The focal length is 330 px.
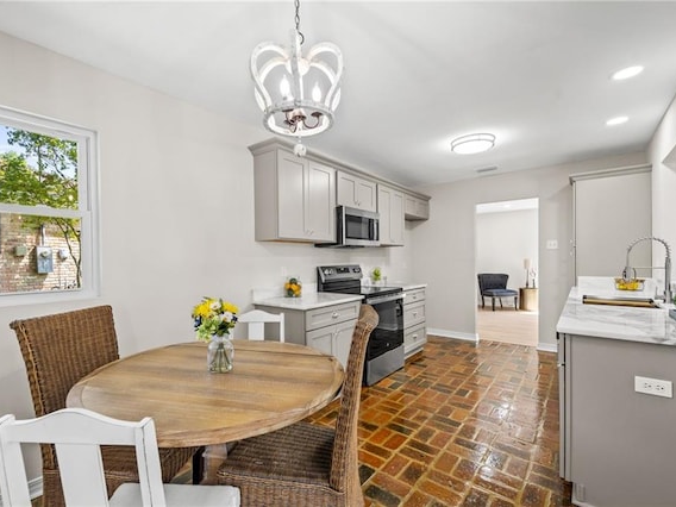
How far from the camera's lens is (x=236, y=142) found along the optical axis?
2.95 metres

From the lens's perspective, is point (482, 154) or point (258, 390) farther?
point (482, 154)

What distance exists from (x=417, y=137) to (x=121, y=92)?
8.74ft

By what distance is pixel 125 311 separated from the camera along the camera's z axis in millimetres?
2184

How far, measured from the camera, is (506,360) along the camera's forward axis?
417 cm

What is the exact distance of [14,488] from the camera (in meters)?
0.74

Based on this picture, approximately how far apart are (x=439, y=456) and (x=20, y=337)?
92.8 inches

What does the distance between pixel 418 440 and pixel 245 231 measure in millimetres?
2187

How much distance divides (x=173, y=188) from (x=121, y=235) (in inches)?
20.5

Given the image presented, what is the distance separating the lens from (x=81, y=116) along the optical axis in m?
2.01

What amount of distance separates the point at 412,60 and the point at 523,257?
7319 millimetres

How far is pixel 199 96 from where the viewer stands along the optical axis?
2.51m

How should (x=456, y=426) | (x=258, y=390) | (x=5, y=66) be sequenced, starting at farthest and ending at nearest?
(x=456, y=426), (x=5, y=66), (x=258, y=390)

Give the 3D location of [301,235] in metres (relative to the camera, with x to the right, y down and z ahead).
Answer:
(-0.36, -0.18, 3.15)

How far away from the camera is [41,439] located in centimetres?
71

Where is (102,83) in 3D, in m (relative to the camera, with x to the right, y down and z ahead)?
(-1.58, -1.13, 2.11)

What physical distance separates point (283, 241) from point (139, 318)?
1.40 m

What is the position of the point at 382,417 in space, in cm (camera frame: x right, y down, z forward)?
(35, 132, 267)

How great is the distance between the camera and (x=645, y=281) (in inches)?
134

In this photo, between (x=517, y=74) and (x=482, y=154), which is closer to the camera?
(x=517, y=74)

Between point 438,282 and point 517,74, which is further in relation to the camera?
point 438,282

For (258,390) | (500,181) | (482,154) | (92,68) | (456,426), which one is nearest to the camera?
(258,390)

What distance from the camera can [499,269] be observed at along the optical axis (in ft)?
27.6
